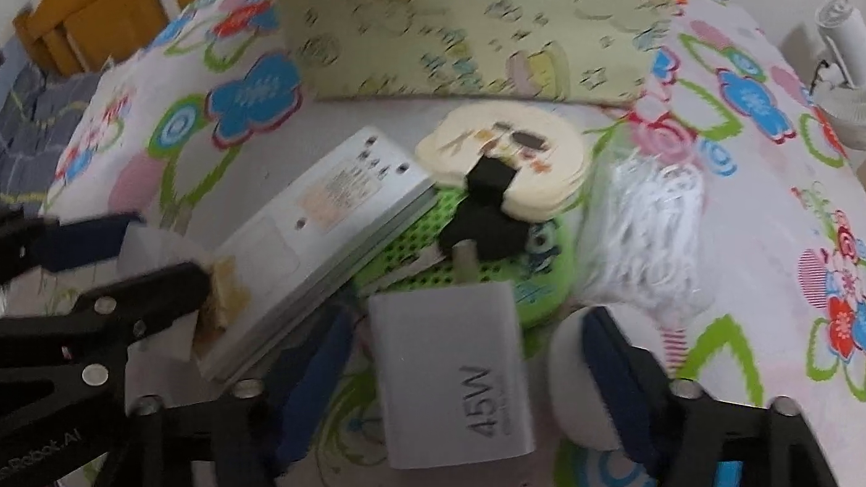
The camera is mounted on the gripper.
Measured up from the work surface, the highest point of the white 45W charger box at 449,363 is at 32 mm.
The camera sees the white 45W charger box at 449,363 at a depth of 106 mm.
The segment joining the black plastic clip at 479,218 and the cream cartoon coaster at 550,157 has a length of 43 mm.
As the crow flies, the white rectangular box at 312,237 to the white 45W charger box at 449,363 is 68 mm.
